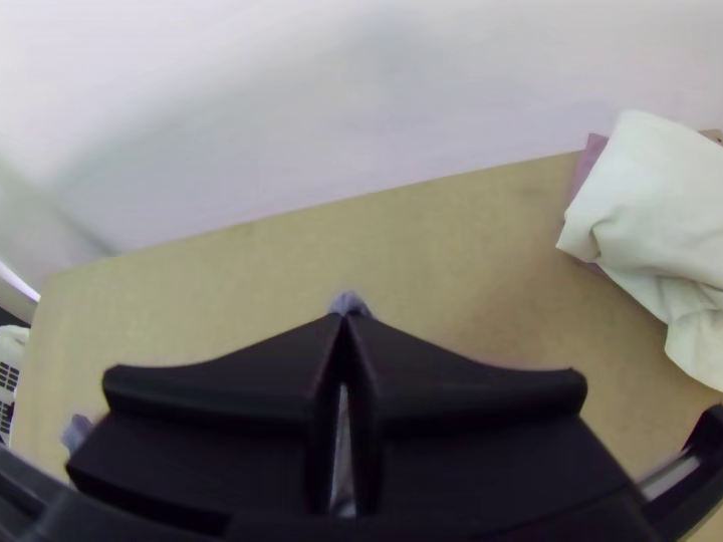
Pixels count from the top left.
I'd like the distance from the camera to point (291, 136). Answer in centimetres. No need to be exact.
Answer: 37 cm.
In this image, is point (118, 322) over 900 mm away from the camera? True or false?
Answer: False.
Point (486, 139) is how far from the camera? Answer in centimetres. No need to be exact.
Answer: 38 cm.
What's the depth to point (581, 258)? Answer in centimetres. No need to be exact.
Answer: 20 cm.
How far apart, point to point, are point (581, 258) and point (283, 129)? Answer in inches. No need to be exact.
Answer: 13 in.
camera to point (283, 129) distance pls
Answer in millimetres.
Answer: 364 mm.
